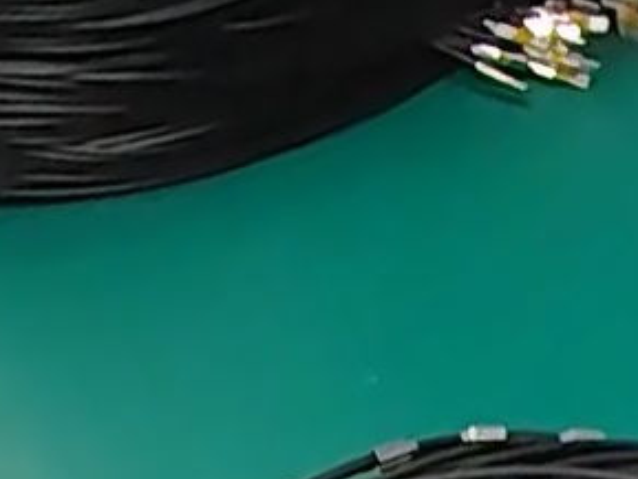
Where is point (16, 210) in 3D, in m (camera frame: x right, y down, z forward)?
(-0.151, -0.015, 0.706)

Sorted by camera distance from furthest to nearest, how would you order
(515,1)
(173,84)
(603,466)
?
(515,1) > (173,84) > (603,466)

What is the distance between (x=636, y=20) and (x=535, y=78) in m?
0.081

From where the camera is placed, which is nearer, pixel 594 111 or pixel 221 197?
pixel 221 197

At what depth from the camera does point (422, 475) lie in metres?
0.472

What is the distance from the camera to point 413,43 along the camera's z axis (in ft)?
2.575

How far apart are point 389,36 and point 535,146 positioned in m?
0.139

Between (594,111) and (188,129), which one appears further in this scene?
(594,111)

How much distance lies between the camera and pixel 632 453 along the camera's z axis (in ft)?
1.577

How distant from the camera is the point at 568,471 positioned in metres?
0.479

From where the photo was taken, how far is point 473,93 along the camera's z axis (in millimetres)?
810

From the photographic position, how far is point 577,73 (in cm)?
81.7

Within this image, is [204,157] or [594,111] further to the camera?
[594,111]

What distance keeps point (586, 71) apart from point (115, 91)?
28.7cm

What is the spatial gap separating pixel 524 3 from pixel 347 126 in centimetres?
13.6

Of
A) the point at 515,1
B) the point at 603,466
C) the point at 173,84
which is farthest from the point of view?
the point at 515,1

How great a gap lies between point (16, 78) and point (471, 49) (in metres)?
0.265

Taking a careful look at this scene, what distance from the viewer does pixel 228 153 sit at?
73.3 centimetres

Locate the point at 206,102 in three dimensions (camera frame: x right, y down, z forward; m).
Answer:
(-0.057, -0.070, 0.713)

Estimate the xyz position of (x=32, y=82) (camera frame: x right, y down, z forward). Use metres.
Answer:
(-0.138, -0.076, 0.675)

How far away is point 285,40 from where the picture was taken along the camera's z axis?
2.413 feet

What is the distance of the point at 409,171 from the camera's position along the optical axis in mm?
830

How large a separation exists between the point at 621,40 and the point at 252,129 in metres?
0.242
